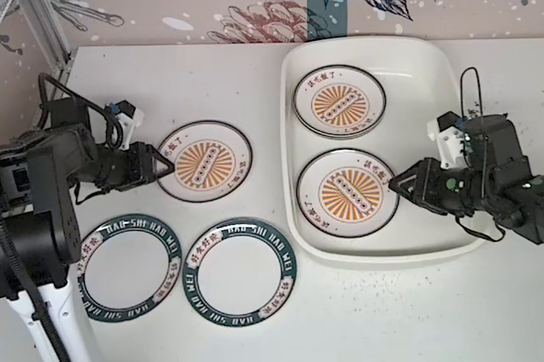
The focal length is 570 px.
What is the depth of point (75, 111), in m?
0.874
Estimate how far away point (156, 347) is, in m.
0.859
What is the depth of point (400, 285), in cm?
90.7
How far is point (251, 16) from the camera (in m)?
1.218
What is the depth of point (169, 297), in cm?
88.1
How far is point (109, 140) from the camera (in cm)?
92.1
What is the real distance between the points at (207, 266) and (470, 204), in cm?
42.7
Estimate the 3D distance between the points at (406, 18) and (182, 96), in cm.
50.3
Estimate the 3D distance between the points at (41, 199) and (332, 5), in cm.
77.6
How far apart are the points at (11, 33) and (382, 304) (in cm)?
85.1
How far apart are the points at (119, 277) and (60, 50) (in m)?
0.570
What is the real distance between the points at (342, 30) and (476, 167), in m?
0.576
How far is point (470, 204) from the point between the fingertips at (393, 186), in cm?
15.3
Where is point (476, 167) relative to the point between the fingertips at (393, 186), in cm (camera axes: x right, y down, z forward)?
8.3, -4.8, -15.6
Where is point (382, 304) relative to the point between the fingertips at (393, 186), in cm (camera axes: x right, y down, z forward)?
-1.9, 18.2, -0.9
